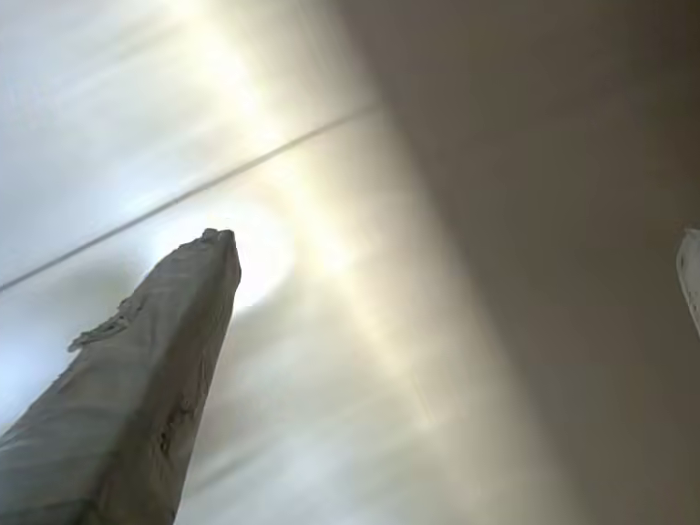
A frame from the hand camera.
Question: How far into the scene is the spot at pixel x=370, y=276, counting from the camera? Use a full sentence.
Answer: Looking through the camera, the spot at pixel x=370, y=276 is about 58.8 cm away.

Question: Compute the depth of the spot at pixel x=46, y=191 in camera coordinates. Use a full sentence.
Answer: From the lens, the spot at pixel x=46, y=191 is about 52.7 cm away.

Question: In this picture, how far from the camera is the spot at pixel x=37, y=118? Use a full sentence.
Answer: From where the picture was taken, the spot at pixel x=37, y=118 is about 52.6 cm away.

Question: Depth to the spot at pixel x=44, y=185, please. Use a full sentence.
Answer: The distance from the camera to the spot at pixel x=44, y=185 comes out to 52.6 cm.

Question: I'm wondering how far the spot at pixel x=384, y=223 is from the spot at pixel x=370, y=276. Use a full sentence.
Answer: As the crow flies, the spot at pixel x=370, y=276 to the spot at pixel x=384, y=223 is 5.4 cm.

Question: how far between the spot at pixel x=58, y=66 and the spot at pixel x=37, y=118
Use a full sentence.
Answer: The spot at pixel x=58, y=66 and the spot at pixel x=37, y=118 sit about 4.8 cm from each other.

